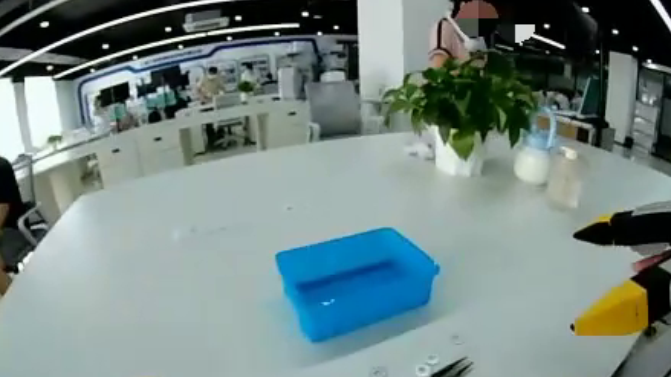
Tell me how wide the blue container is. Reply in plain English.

Measured across, the blue container comes to 7.0 inches.

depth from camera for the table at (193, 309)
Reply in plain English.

The table is at a depth of 15.4 inches.

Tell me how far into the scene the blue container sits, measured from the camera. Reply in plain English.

The distance between the camera and the blue container comes out to 17.0 inches.

